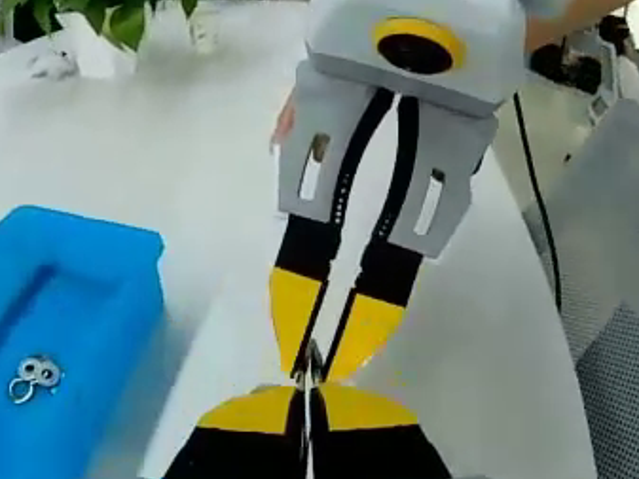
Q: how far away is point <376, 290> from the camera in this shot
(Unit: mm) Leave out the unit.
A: 154
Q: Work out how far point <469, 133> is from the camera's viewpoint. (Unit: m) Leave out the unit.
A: 0.146
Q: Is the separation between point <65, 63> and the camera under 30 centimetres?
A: no
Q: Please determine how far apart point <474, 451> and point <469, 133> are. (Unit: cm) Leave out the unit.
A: 16.3
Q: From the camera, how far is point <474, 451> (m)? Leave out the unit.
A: 0.184
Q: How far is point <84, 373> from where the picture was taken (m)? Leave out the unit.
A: 0.150
